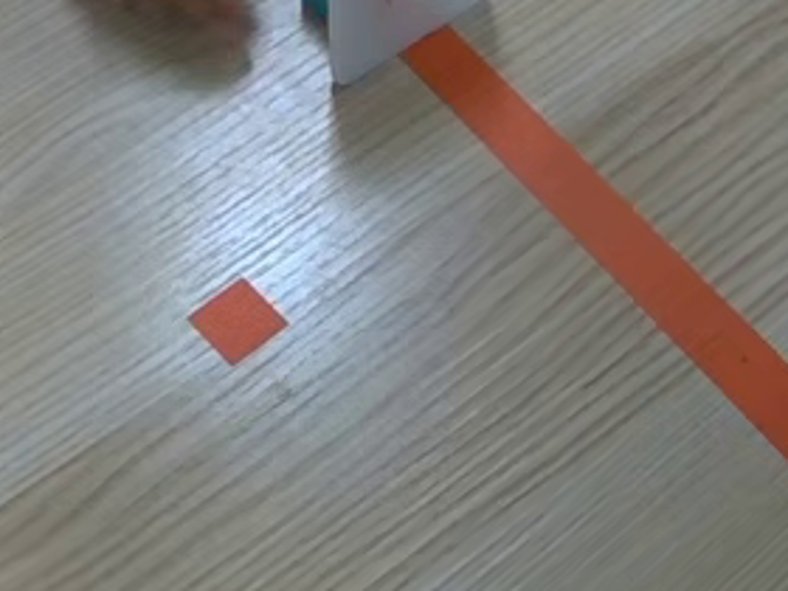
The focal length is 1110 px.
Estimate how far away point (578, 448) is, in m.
0.29
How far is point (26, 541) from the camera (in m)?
0.29
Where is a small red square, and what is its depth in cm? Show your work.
Position in the image: (237, 319)
Edge pixels: (212, 347), (264, 295)
Apparent span = sqrt((264 - 212)^2 + (347 - 295)^2) = 74 px
Physical span: about 2.1 cm
Distance from the camera = focal length * physical span / apparent span = 1110 * 2.1 / 74 = 31.5 cm
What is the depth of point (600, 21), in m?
0.35
